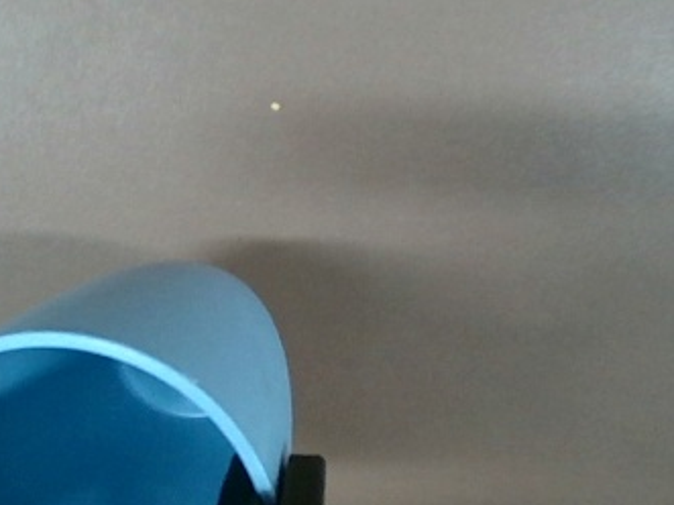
Prompt: distance from camera to the cup at column 76, row 440 in m?
Response: 0.201 m

Prompt: How far away from the viewer does the spot at pixel column 180, row 465 sit in m?
Response: 0.221 m

Prompt: How far off is the spot at pixel column 548, row 296 from the cup at column 76, row 440 in m?
Response: 0.172 m

Prompt: Length of the straight line joining the spot at pixel column 180, row 465 and the spot at pixel column 501, row 62 in m?
Response: 0.169 m

